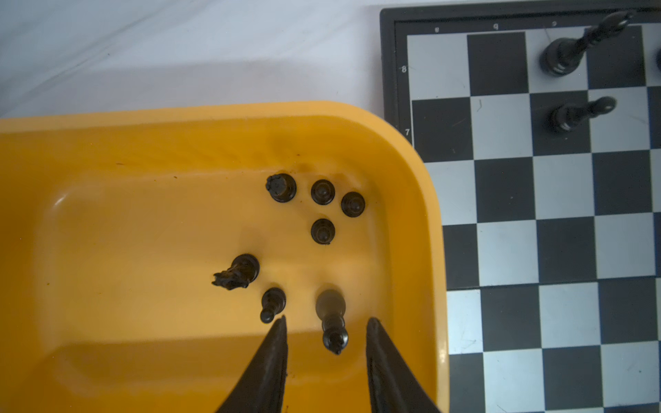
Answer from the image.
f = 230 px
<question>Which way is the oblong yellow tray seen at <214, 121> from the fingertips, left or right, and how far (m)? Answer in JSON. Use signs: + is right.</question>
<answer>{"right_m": -0.045}</answer>
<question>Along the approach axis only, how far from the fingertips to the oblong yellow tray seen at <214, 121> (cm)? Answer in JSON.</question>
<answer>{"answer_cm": 3.7}</answer>
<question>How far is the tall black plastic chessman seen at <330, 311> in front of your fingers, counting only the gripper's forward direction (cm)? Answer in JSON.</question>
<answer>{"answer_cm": 3.6}</answer>
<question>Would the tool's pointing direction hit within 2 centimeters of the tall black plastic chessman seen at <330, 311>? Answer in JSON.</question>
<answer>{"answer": false}</answer>
